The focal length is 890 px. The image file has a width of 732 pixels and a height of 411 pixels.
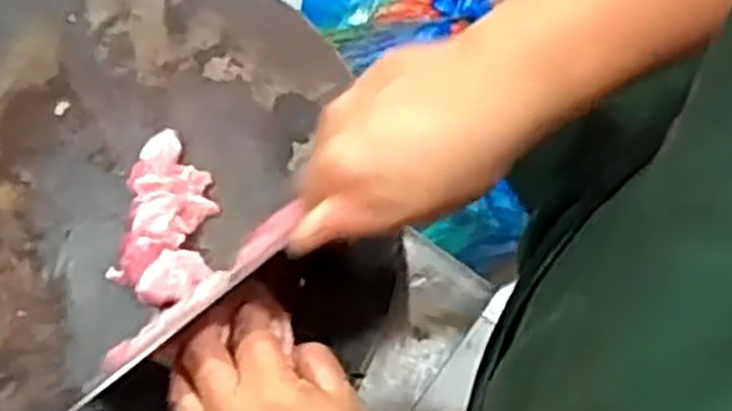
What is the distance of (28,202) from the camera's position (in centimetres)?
50.1

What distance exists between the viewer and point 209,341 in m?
0.431

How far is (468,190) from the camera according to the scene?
1.241 feet

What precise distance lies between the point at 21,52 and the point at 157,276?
15.9 centimetres

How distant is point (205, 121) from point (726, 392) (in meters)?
0.378

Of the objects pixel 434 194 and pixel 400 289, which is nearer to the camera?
pixel 434 194

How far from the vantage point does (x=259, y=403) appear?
403 millimetres

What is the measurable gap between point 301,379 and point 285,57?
0.640 ft

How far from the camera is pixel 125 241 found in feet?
1.588

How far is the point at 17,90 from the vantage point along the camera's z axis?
0.518 meters

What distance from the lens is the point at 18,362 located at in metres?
0.478

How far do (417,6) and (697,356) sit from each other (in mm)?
945

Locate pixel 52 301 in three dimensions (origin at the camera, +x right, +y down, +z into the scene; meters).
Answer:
(-0.175, 0.054, 0.489)

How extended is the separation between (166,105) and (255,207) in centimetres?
8.0

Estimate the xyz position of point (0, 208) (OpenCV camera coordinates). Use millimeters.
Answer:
(-205, 2, 500)

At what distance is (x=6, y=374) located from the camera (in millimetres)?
475

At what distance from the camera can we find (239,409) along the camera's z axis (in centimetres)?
40.4

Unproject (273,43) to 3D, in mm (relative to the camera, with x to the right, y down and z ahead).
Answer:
(-54, -92, 527)

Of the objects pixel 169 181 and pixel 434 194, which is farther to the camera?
pixel 169 181

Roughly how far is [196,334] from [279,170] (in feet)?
0.388
